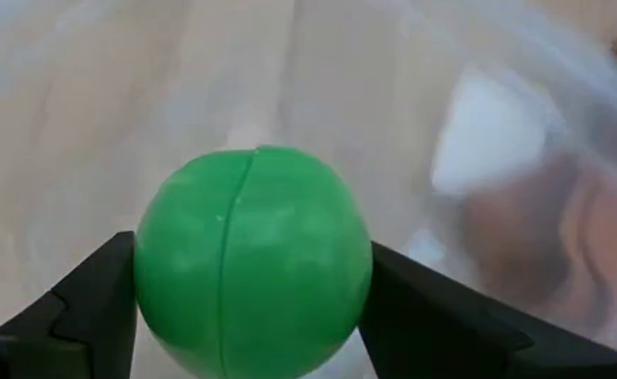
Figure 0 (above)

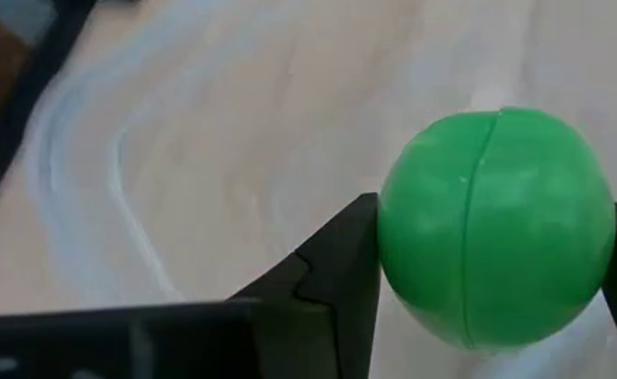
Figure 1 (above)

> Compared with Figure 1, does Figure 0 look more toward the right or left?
right
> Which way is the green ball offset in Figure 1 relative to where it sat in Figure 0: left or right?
right
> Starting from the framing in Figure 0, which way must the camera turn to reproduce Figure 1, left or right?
left
